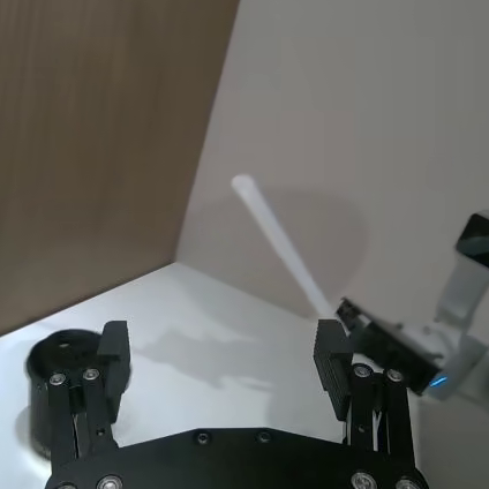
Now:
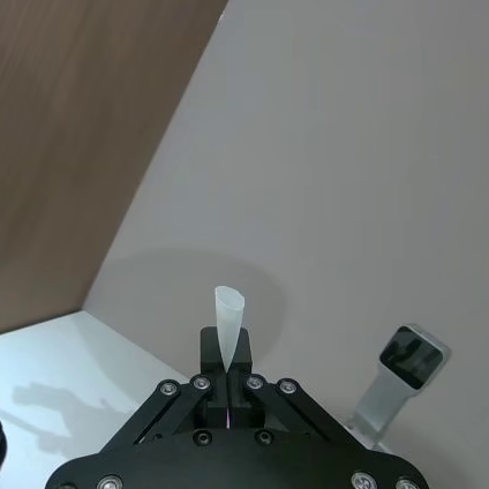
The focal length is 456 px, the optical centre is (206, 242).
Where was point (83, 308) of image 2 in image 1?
[176, 259]
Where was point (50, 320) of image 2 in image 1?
[149, 273]
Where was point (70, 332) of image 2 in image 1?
[169, 284]
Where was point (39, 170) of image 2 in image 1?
[113, 137]
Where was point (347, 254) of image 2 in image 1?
[424, 161]
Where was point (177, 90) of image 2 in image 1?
[224, 34]
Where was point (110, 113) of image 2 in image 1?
[165, 71]
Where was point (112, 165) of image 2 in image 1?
[177, 120]
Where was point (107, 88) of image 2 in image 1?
[158, 47]
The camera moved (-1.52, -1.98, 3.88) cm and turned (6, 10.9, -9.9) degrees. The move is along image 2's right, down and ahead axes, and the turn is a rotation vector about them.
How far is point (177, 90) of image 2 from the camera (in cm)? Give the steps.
Match in image 1: (224, 34)
Lens distortion: small
Corrected for the turn = (224, 34) rotated by (-6, -10.9, 9.9) degrees = (169, 87)
Parallax in x = 169 − 177 = -8 px, too small to triangulate
Depth ≈ 76.9 cm
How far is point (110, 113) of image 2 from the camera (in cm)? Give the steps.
Match in image 1: (165, 71)
Lens distortion: small
Corrected for the turn = (165, 71) rotated by (-6, -10.9, 9.9) degrees = (105, 107)
Parallax in y = 107 − 113 = -6 px, too small to triangulate
Depth ≈ 63.1 cm
